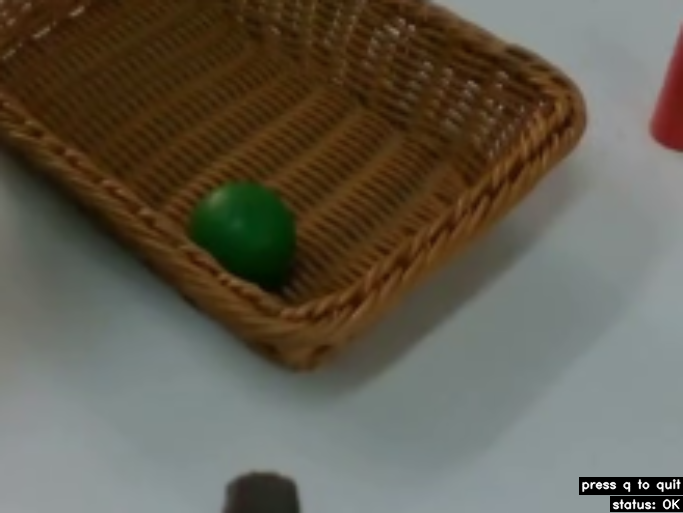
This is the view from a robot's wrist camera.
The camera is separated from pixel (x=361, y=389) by 46.5 cm.
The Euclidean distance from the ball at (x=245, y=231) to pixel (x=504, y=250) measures 12.7 cm.
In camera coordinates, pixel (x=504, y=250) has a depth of 51.7 cm.
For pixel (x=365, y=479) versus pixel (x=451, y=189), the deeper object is pixel (x=451, y=189).
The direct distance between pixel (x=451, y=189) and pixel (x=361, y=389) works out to 11.2 cm.
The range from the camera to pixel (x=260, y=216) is 45.5 cm.
